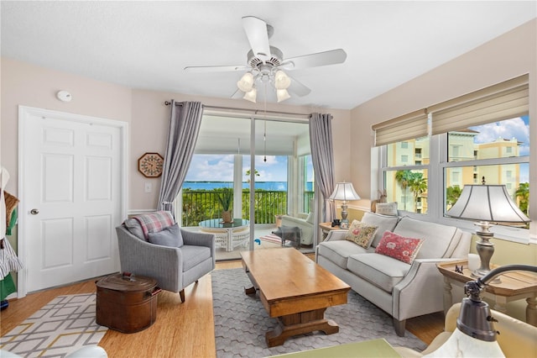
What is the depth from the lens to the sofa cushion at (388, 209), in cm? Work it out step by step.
Edge pixels: (376, 209), (397, 208)
Physical span across the view ≈ 30.4 cm
Apparent span = √((397 - 376)² + (209 - 208)²) = 21 px
Focal length ≈ 250 px
Depth = focal length × physical span / apparent span = 250 × 30.4 / 21 = 361.9 cm
